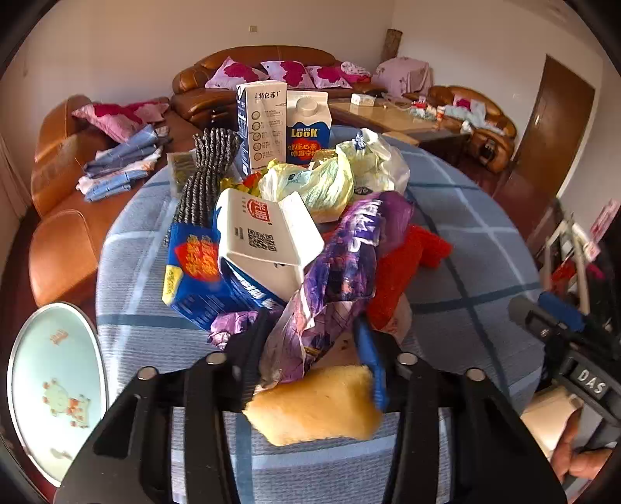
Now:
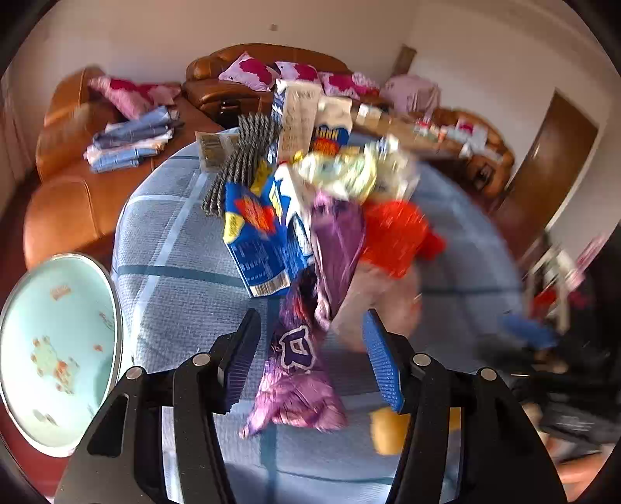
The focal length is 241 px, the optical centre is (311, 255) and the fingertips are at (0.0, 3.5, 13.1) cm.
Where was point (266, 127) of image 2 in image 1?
[222, 143]
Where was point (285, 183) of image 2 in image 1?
[222, 213]
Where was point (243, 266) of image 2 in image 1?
[195, 321]
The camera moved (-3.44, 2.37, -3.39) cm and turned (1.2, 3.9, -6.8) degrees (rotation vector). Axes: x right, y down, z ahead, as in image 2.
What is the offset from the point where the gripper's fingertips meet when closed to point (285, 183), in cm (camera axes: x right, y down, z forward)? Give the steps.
Match in image 1: (222, 213)
Lens distortion: small
Without the rotation = (222, 213) rotated by (-1.2, -3.9, 6.8) degrees = (209, 206)
Shift in x = 209 - 285 = -76 px
Pixels from centre = 209 - 311 = -102 px
Depth = (focal length * move right - pixels from centre * move ahead) / shift = (241 * (-3.44) - (-102) * (-3.39)) / (-76) = (-829.04 - 345.78) / (-76) = -1174.82 / (-76) = 15.5 cm
Right of the camera ≈ -1.7 cm
Down from the camera ≈ -4.8 cm
From the fingertips = (right, down, depth) - fingertips = (-1.7, -4.8, 15.5) - (0.0, 3.5, 13.1) = (-1.7, -8.3, 2.4) cm
Would closing now pinch that exact spot? no
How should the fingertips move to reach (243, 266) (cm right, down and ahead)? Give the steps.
Match in image 1: (195, 321)
Lens distortion: too large to triangulate
Depth by eye ≈ 15.2 cm
Right of the camera = (x - centre x) * depth / focal length = (243 - 311) * 15.2 / 241 = -4.3 cm
Down from the camera = (y - centre y) * depth / focal length = (266 - 255) * 15.2 / 241 = 0.7 cm
From the fingertips = (right, down, depth) - fingertips = (-4.3, 0.7, 15.2) - (0.0, 3.5, 13.1) = (-4.3, -2.8, 2.1) cm
Would closing now pinch that exact spot? no
